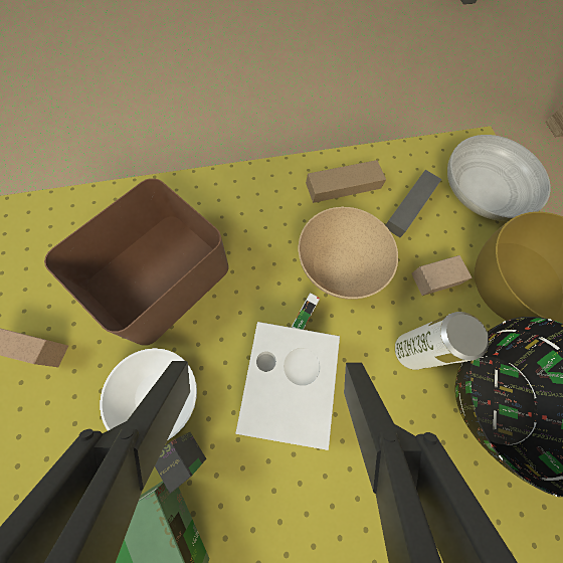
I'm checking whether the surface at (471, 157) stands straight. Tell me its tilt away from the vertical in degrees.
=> roughly 57 degrees
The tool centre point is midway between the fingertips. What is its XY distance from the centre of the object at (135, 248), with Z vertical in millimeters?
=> roughly 230mm
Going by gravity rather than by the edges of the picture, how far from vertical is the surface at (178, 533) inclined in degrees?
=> roughly 0 degrees
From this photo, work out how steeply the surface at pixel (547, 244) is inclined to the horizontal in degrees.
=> roughly 71 degrees
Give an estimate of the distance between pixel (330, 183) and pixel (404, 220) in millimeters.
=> roughly 137mm
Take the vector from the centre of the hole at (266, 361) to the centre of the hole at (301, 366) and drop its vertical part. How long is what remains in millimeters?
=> roughly 44mm
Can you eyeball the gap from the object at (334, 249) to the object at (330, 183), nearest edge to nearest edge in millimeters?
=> roughly 58mm
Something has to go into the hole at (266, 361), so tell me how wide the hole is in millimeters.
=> roughly 24mm
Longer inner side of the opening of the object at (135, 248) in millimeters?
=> roughly 174mm
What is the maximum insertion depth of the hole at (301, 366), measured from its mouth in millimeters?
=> roughly 6mm
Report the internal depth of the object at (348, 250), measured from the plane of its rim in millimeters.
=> roughly 58mm
